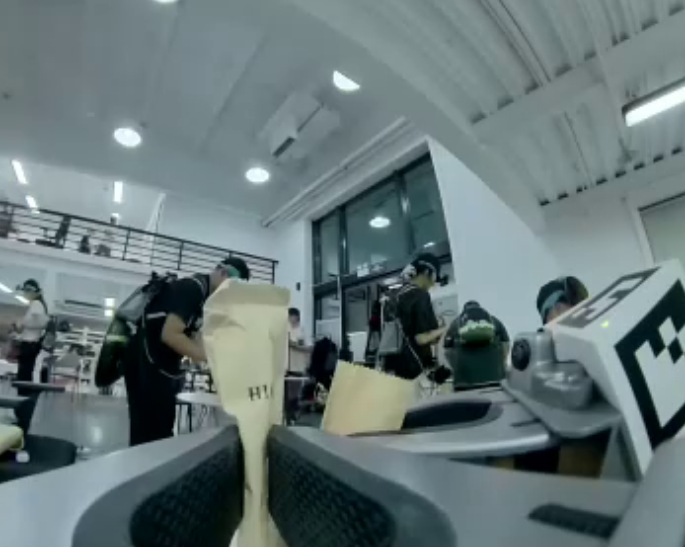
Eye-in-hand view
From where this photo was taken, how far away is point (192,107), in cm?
approx. 484.7 cm

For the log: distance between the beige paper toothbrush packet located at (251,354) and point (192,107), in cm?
approx. 637.2 cm

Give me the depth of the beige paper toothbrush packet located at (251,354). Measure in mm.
approx. 98 mm

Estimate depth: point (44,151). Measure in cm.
approx. 417.1 cm

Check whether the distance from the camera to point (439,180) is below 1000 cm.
yes

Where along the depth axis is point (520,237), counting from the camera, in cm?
approx. 385.2 cm

